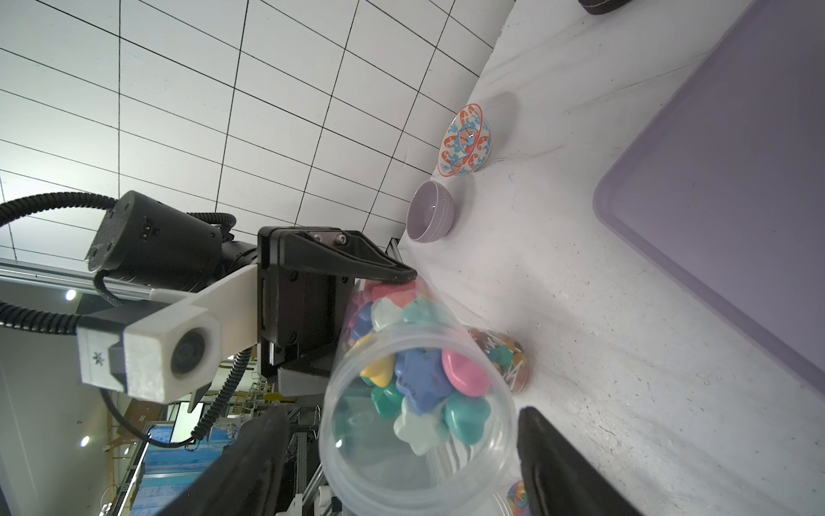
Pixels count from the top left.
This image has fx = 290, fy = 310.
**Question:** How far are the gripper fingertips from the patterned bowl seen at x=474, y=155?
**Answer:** 449 mm.

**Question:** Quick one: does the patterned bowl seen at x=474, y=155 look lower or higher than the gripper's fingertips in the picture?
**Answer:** Higher.

